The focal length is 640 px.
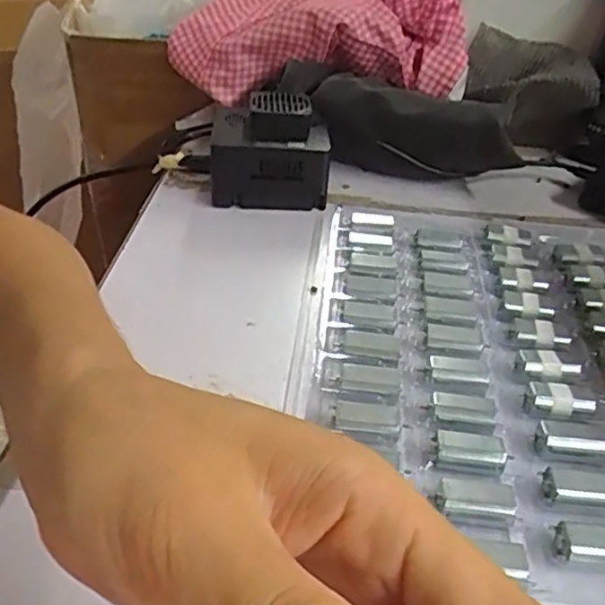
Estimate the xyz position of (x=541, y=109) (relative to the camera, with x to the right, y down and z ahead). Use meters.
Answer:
(0.194, -0.156, 0.512)

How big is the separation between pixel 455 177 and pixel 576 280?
13.9cm

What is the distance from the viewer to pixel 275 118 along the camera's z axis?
1.382 ft

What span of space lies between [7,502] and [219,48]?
0.374m

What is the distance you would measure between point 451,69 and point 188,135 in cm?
21.6

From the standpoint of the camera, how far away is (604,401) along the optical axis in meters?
0.291

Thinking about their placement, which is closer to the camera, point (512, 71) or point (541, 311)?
point (541, 311)

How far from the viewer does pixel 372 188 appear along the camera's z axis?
1.540 ft

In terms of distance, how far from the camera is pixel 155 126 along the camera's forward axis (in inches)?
21.41

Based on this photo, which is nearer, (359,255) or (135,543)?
(135,543)

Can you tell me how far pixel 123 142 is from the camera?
1.843 ft

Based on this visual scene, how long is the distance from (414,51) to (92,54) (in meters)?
0.271

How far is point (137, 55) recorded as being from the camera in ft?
1.724

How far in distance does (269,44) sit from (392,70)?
10.0 centimetres

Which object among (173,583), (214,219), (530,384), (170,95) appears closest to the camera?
(173,583)

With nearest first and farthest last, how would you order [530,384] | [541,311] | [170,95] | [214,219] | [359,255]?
[530,384] < [541,311] < [359,255] < [214,219] < [170,95]

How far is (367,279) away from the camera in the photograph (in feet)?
1.145

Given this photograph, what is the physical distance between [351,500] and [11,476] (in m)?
0.180

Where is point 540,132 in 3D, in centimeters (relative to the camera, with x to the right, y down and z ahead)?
(19.9, -14.2, 52.9)

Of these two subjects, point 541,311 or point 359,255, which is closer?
point 541,311

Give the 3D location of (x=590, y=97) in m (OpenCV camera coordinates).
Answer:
(0.234, -0.167, 0.512)

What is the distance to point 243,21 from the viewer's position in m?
0.510

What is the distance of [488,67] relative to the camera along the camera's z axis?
1.759ft
